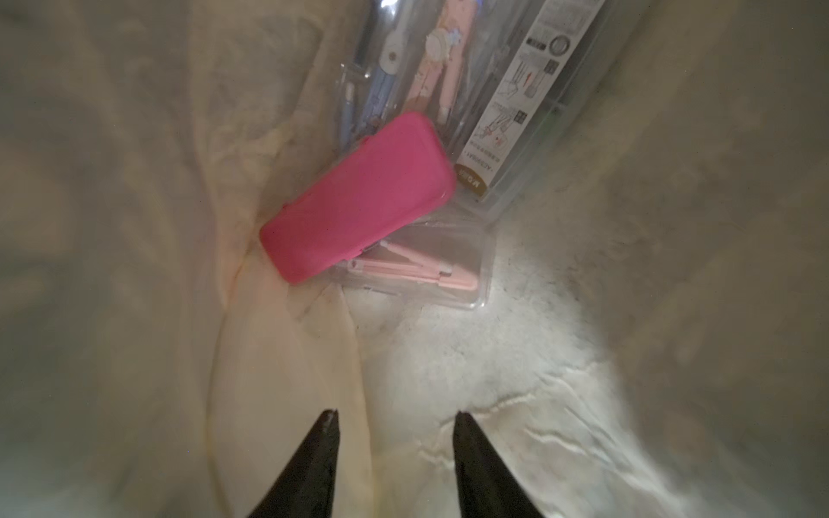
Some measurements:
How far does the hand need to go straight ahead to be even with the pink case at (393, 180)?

0.100 metres.

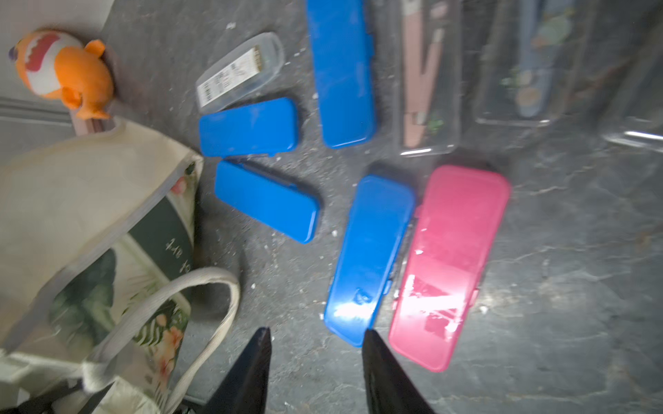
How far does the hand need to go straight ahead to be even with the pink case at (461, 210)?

0.089 metres.

